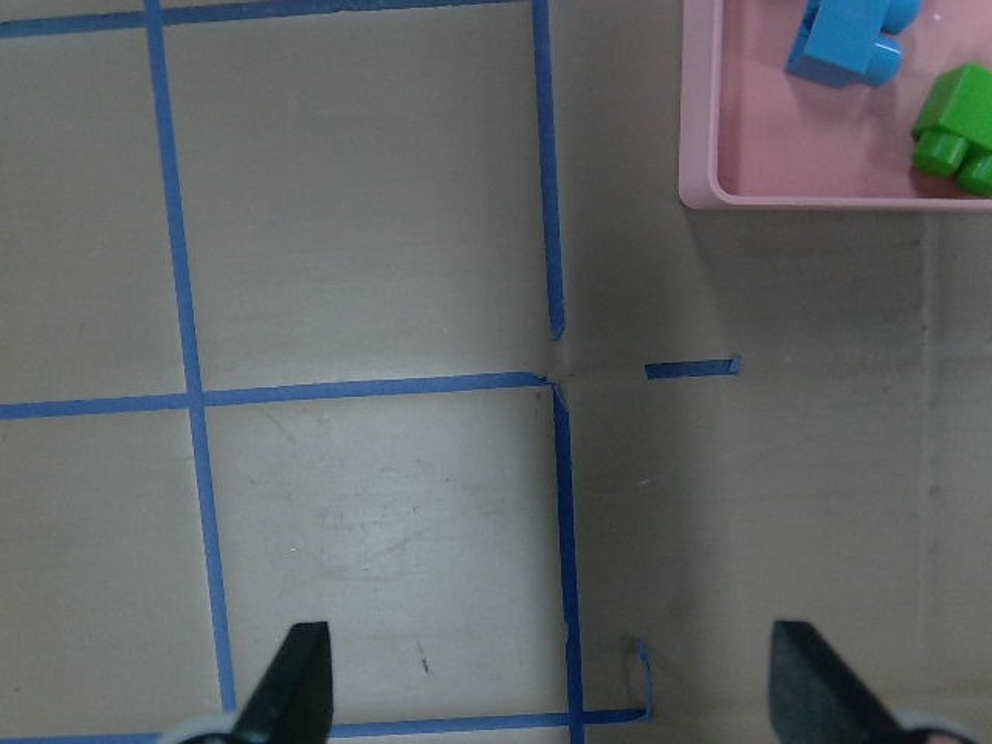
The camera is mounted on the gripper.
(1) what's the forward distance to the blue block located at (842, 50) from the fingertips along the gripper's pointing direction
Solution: 27.8 cm.
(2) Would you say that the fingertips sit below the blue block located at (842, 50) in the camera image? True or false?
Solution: True.
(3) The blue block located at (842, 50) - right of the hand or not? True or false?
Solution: True.
